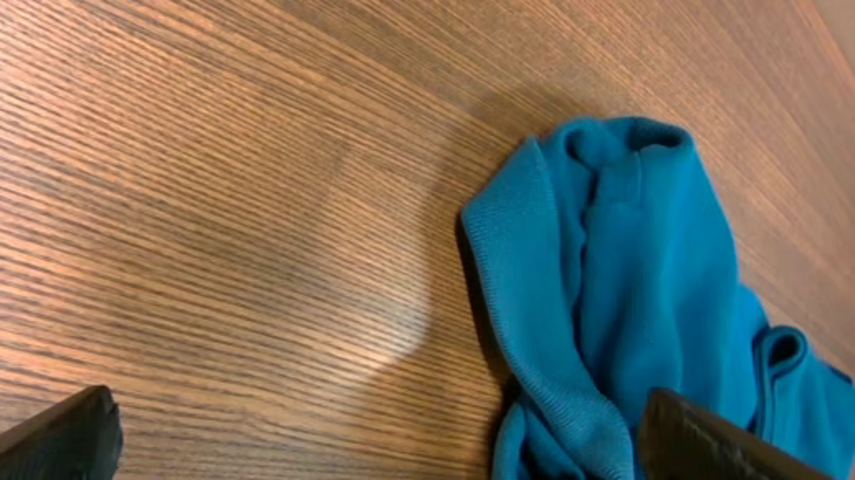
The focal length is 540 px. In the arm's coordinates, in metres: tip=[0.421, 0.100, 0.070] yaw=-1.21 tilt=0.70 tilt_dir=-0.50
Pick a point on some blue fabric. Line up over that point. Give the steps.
Blue fabric: at (625, 315)
Spot straight below the gripper: (231, 324)
Error right in the picture ≈ 0.141 m
Error up in the picture ≈ -0.004 m
Picture right, in the arm's axes = (cos(yaw), sin(yaw)) = (cos(-1.21), sin(-1.21)) = (0.353, -0.936)
Picture up, in the arm's axes = (-sin(yaw), cos(yaw)) = (0.936, 0.353)
Move = error right * picture right + error up * picture up = 0.141 * (0.353, -0.936) + (-0.004) * (0.936, 0.353) = (0.046, -0.133) m
Target = tip + move = (0.421, 0.100) + (0.046, -0.133) = (0.467, -0.033) m
Length of the move = sqrt(0.046^2 + (-0.133)^2) = 0.141 m
Lined up before the move (within 0.02 m)? 0.141 >= 0.02, so no
